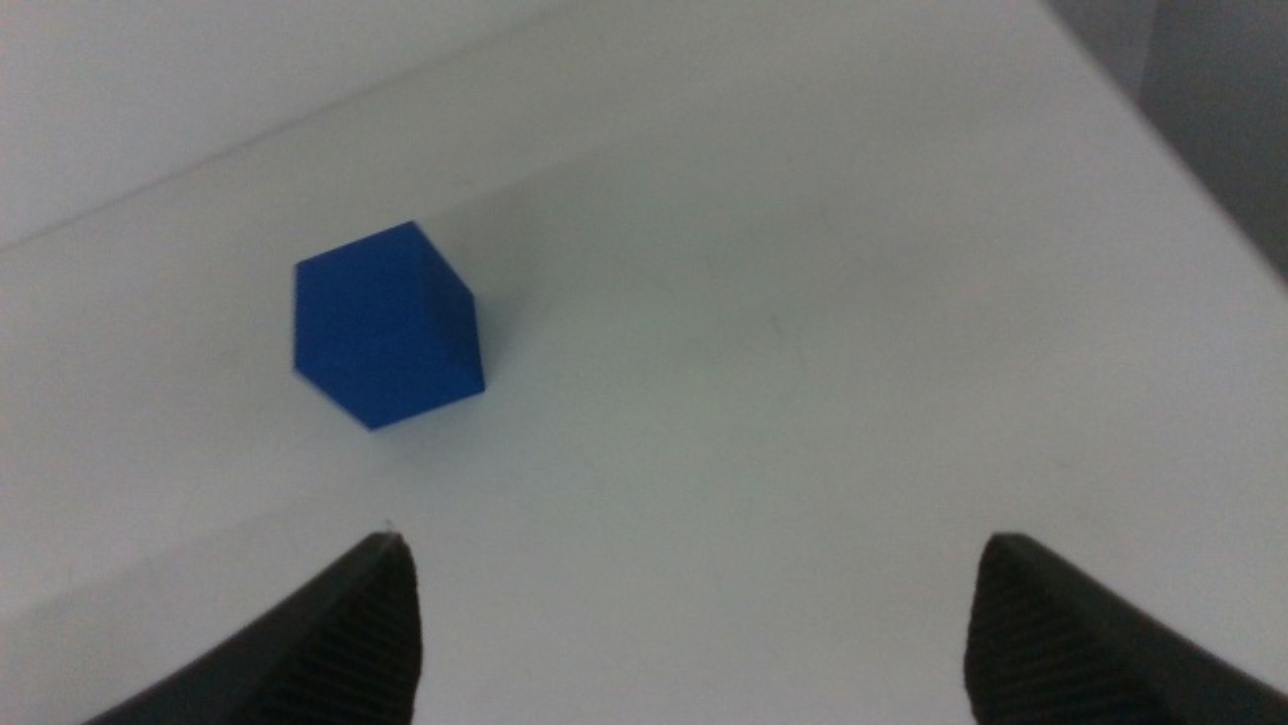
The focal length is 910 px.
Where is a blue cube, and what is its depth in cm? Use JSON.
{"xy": [387, 325], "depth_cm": 32.9}
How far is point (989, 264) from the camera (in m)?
0.333
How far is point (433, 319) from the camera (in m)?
0.334
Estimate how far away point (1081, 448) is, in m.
0.292
